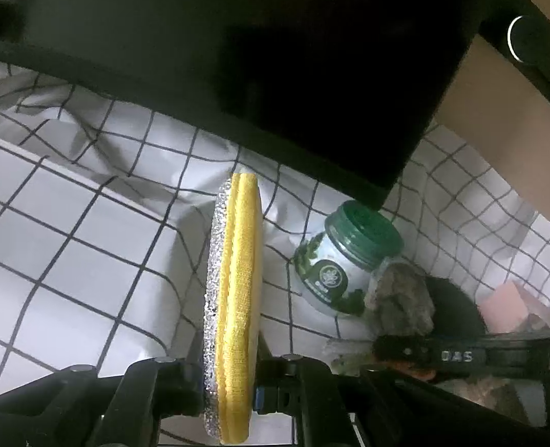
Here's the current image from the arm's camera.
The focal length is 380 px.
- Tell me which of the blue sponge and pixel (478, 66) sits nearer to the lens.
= No blue sponge in this image.
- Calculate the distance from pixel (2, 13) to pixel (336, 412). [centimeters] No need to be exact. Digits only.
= 36
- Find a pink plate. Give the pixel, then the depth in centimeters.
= Not found.
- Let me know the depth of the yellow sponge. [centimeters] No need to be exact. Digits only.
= 9
